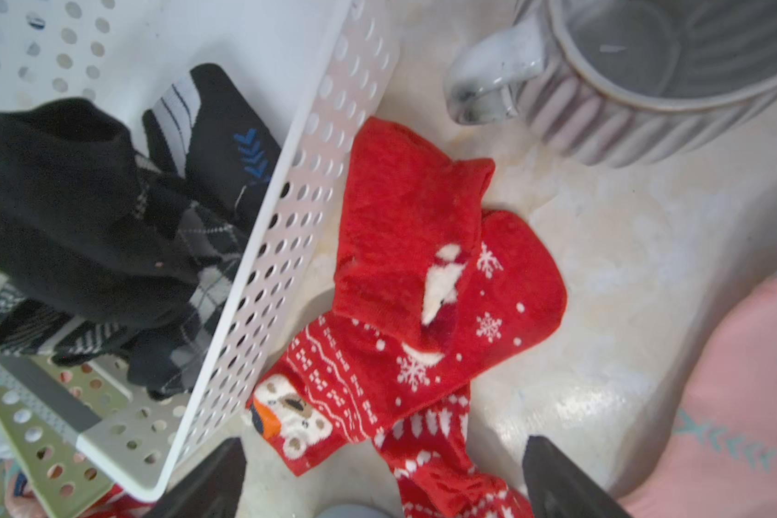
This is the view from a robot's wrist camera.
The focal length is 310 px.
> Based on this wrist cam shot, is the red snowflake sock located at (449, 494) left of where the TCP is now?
no
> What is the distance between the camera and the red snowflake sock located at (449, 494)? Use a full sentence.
From the viewpoint of this photo, the red snowflake sock located at (449, 494) is 7 in away.
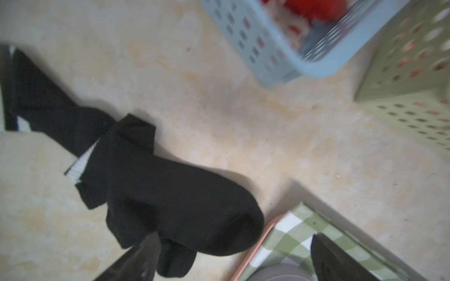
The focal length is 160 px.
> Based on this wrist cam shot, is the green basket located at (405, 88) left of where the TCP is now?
no
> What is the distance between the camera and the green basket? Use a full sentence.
From the viewpoint of this photo, the green basket is 5 in away.
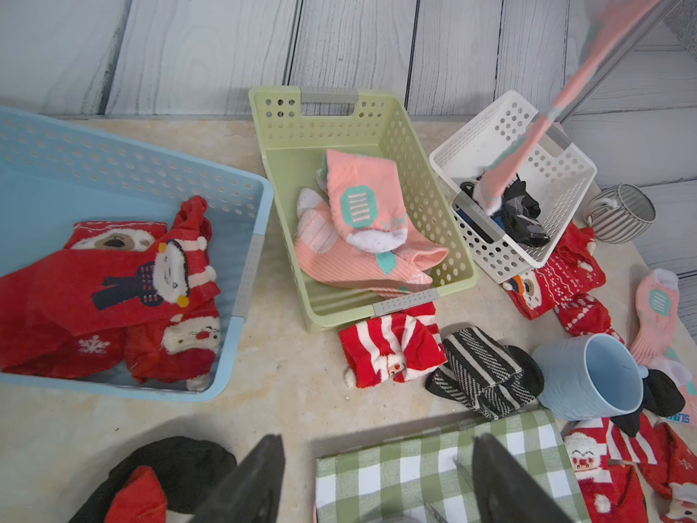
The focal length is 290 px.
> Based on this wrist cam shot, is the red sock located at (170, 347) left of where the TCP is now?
yes
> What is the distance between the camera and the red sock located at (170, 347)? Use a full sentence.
From the viewpoint of this photo, the red sock located at (170, 347) is 11 in away.
